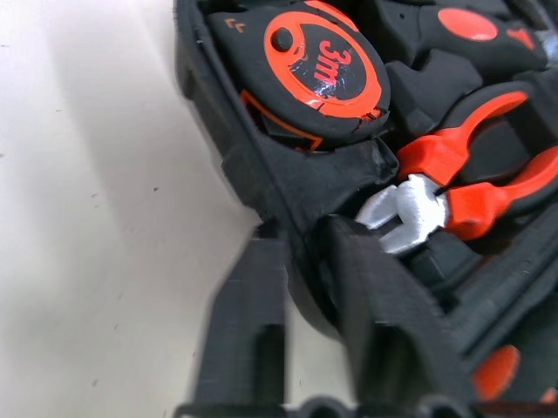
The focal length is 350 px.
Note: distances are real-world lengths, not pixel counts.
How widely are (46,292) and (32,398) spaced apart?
1.05 inches

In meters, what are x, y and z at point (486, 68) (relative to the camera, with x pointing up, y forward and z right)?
(0.064, 0.152, 0.093)

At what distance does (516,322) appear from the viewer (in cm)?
10.7

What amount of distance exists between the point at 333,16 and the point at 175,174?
8.0cm

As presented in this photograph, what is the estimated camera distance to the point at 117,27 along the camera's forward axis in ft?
0.432

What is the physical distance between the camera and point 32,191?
10.3cm

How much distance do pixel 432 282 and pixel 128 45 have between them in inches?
5.42

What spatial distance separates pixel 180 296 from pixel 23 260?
45mm

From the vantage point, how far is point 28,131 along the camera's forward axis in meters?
0.108

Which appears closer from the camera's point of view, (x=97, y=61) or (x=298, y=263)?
(x=298, y=263)

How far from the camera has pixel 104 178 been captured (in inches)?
4.38

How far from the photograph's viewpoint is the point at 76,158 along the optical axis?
0.363 feet

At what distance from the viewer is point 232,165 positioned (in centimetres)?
11.0

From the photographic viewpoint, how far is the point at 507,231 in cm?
12.2

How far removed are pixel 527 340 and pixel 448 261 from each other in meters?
0.034

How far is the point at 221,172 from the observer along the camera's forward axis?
0.125 m

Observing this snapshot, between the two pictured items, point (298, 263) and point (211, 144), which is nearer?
point (298, 263)

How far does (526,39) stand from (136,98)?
0.569 feet

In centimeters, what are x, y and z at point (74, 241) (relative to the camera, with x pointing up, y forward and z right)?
(-0.9, 10.2, -6.1)

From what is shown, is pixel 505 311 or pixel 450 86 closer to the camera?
pixel 505 311

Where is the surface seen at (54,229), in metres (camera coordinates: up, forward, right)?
(-0.005, 0.102, -0.067)
